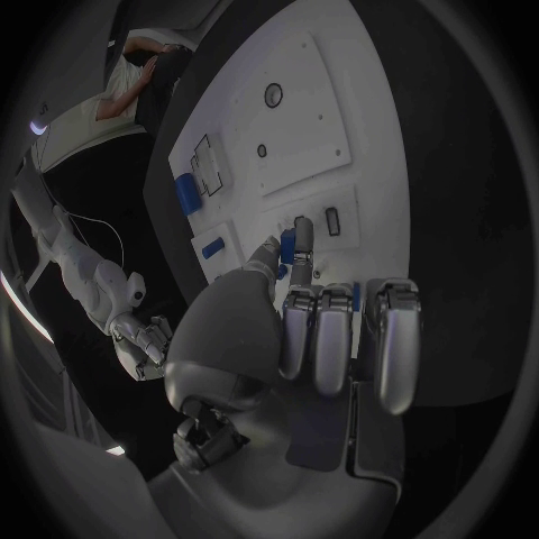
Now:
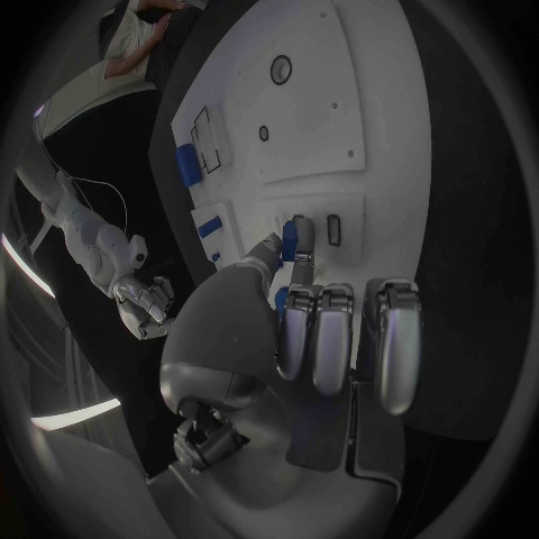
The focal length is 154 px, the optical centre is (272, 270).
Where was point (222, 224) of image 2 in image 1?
[225, 243]
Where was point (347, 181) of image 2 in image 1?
[338, 177]
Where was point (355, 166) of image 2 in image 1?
[343, 162]
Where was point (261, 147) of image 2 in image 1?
[260, 163]
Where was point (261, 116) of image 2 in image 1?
[258, 136]
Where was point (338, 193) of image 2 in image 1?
[332, 189]
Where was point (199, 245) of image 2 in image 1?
[200, 273]
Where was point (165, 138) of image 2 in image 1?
[161, 173]
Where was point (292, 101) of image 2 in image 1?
[285, 119]
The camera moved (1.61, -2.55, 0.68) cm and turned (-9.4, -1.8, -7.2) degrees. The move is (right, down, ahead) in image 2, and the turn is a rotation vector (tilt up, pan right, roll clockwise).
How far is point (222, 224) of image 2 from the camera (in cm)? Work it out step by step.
Same point in image 1: (225, 243)
Lens distortion: too large to triangulate
Depth by eye ≈ 23.7 cm
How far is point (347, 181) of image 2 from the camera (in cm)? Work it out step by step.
Same point in image 1: (338, 177)
Lens distortion: too large to triangulate
Depth by eye ≈ 10.8 cm
